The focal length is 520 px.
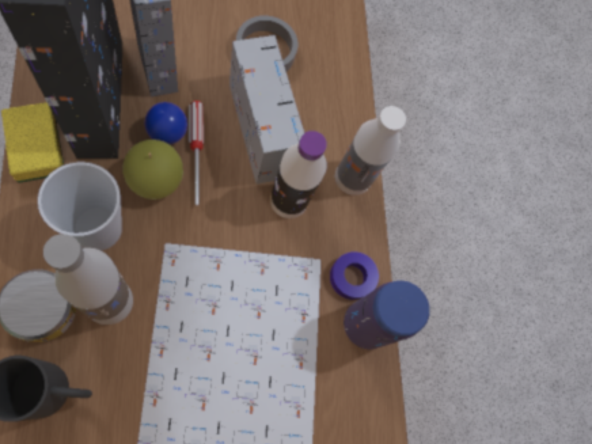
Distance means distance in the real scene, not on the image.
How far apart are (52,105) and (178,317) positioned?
0.953ft

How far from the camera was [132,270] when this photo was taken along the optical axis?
2.174ft

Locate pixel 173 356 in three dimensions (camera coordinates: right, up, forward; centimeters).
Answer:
(-15.4, -16.8, 63.6)

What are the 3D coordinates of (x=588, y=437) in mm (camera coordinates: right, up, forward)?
(857, -635, 1546)

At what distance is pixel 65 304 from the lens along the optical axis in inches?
23.67

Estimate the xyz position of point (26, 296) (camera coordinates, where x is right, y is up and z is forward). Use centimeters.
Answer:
(-31.9, -8.8, 59.7)

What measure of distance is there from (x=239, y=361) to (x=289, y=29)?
0.493 metres

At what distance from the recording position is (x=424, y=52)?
1911 millimetres

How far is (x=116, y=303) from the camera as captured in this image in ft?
1.845

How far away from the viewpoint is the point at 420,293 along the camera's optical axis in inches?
22.68

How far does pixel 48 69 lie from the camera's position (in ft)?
1.696

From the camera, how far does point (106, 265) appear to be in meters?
0.508

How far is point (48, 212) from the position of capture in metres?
0.580

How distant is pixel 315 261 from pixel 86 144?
0.338 metres

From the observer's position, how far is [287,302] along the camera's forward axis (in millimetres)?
684
